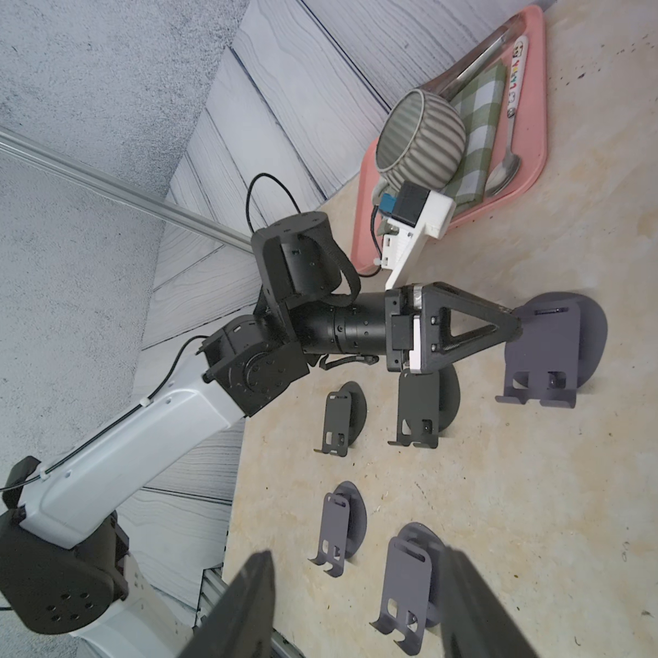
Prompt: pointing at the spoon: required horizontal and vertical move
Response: 14.6 cm right, 6.8 cm up

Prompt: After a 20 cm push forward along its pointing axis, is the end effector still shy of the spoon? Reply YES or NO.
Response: YES

